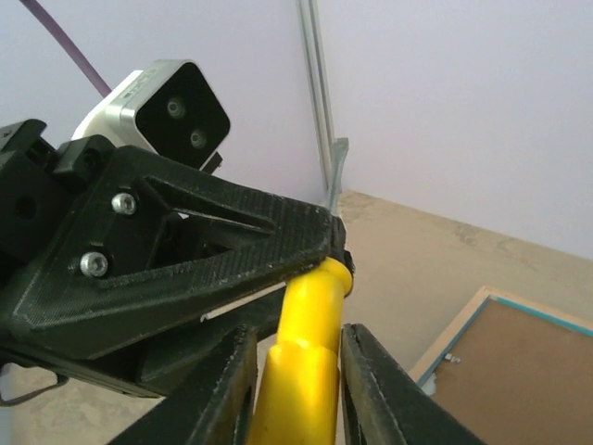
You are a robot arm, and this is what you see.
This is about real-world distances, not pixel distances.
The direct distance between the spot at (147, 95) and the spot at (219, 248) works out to 0.068 m.
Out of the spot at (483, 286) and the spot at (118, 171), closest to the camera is the spot at (118, 171).
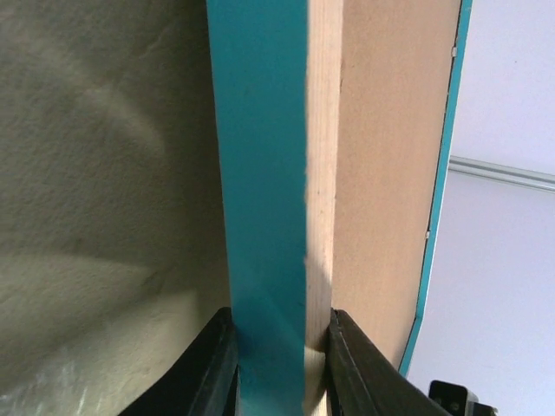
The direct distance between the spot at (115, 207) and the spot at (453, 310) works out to 0.814 m.
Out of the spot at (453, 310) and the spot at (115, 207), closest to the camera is the spot at (115, 207).
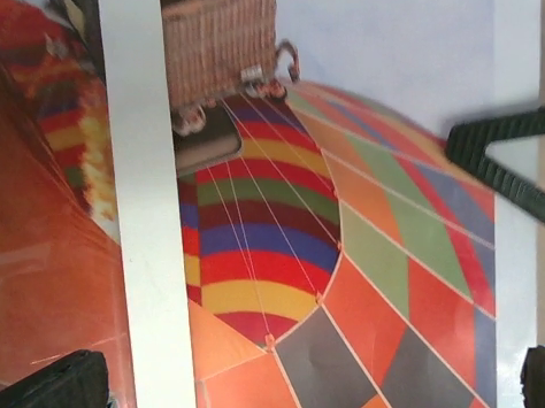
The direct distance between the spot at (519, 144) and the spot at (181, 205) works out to 0.153 m.
